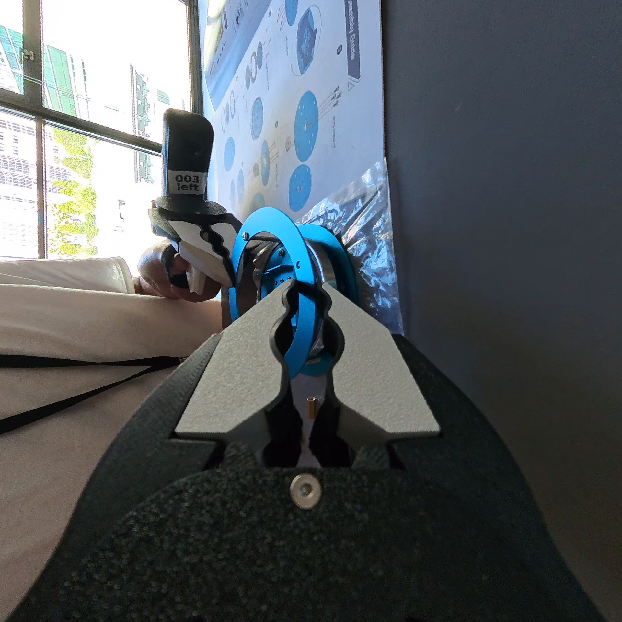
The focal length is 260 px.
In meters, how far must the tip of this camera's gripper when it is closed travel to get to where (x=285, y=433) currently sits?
0.14

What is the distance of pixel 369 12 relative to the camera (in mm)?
152

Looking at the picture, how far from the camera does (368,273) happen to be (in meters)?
0.16

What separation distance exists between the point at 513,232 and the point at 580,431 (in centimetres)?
7.3

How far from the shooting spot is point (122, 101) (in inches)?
66.85

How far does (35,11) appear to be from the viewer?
142.5 centimetres

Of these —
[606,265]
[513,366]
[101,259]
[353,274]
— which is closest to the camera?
[606,265]

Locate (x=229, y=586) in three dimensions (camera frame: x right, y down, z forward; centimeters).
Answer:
(-1.2, 4.1, 3.9)

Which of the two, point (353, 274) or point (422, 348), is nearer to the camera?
point (422, 348)

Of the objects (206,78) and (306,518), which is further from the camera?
(206,78)

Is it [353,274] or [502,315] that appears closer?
[502,315]

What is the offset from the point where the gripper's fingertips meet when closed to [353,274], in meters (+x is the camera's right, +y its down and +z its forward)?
(0.028, -0.008, 0.016)

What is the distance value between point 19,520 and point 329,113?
0.45m

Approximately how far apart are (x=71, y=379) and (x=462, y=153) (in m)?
0.42

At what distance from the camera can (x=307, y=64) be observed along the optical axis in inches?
7.86

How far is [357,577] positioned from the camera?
0.04 metres

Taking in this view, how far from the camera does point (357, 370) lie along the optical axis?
0.08 m

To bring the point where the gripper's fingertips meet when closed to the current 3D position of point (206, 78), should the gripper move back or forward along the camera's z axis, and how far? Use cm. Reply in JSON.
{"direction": "forward", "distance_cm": 21.6}

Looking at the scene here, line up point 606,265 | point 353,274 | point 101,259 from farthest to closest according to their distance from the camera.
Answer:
point 101,259 > point 353,274 > point 606,265

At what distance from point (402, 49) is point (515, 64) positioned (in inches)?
2.57

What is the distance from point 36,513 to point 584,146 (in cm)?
47.1

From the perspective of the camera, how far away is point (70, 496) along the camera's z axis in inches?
10.75

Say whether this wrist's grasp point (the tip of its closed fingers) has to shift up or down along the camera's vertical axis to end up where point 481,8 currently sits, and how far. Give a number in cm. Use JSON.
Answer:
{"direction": "up", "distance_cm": 11.0}

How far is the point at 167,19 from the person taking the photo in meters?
1.88

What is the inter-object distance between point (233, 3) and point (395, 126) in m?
0.29

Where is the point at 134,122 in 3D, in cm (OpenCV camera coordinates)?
(-117.5, -125.7, 173.9)

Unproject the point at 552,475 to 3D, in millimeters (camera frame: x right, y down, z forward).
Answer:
(87, 59, 94)
